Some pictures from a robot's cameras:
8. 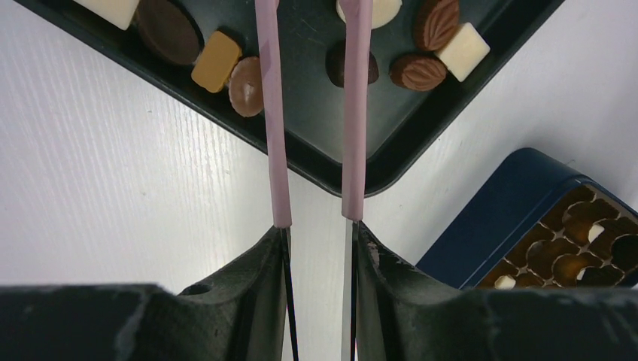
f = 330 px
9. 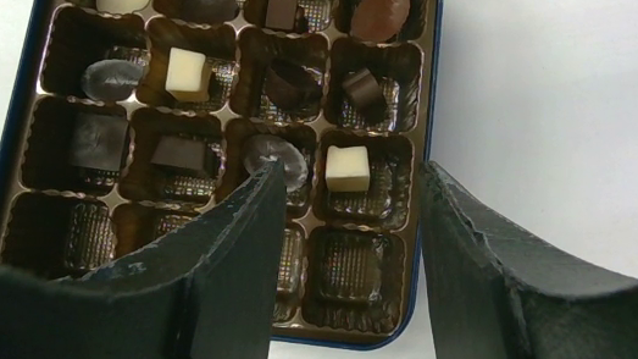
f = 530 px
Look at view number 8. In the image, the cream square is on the right.
